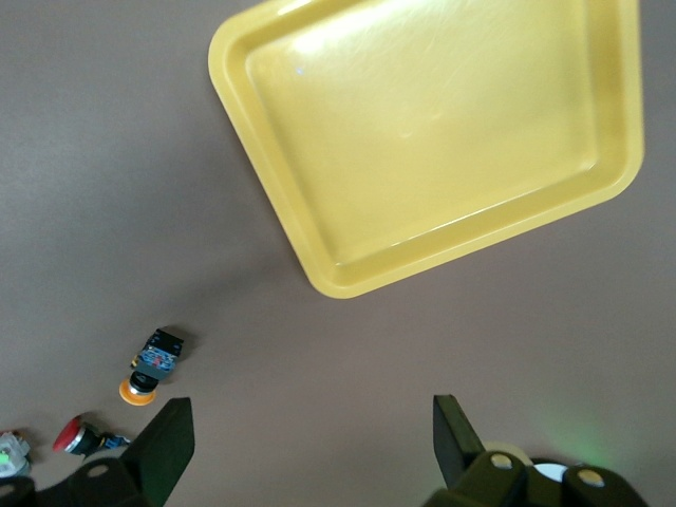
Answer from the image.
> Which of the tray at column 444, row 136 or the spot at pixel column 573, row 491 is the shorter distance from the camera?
Looks like the spot at pixel column 573, row 491.
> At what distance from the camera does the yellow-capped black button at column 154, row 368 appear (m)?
That's 0.431 meters.
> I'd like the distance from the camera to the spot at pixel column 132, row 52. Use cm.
Its depth is about 32.8 centimeters.
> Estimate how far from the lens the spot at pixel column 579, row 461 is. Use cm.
I'd estimate 59.8 centimeters.
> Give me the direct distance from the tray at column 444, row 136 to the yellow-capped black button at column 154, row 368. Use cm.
approx 37.6 centimeters
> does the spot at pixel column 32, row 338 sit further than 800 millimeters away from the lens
No
